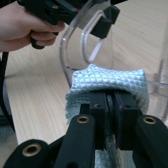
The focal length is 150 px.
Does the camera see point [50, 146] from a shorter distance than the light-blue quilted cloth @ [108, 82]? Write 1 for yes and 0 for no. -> 1
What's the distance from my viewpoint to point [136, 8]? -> 49.9 cm
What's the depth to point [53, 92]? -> 28.2 cm
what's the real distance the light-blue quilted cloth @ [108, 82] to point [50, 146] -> 4.8 cm
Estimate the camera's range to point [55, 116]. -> 24.4 cm
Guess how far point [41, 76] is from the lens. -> 32.2 cm
